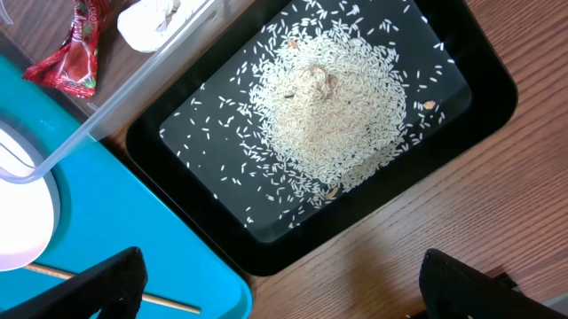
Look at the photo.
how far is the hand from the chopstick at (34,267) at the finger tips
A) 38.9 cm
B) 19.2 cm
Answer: A)
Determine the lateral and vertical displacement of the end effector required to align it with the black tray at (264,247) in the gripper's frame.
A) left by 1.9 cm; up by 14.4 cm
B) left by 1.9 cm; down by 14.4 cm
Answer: B)
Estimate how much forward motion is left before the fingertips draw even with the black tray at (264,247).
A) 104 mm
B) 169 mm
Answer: B)
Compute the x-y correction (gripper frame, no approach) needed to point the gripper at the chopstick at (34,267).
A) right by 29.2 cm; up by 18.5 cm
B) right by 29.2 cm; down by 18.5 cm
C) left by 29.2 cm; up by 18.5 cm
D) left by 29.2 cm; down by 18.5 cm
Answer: D)
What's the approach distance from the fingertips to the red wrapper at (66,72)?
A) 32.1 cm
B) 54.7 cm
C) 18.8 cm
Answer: C)
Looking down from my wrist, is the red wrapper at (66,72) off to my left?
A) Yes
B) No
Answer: A)
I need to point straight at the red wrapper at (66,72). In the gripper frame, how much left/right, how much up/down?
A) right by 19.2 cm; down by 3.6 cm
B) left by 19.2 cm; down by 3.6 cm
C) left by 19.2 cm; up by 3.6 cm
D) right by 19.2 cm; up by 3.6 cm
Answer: C)
